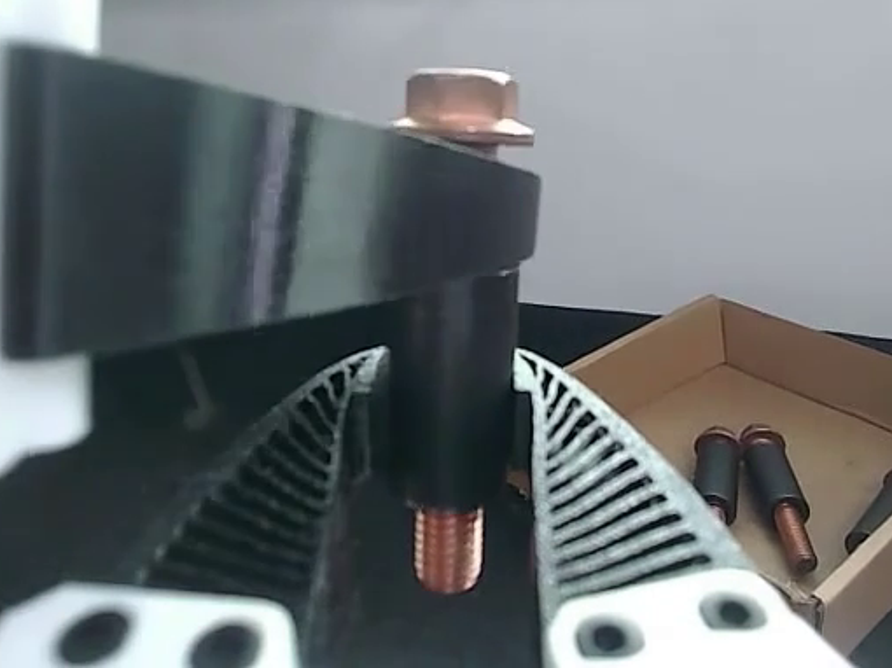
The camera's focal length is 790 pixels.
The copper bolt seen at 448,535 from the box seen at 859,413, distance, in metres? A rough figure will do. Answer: 0.32
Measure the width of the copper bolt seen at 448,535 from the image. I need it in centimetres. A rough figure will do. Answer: 1
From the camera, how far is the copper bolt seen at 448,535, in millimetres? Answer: 124
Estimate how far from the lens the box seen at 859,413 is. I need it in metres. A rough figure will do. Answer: 0.38
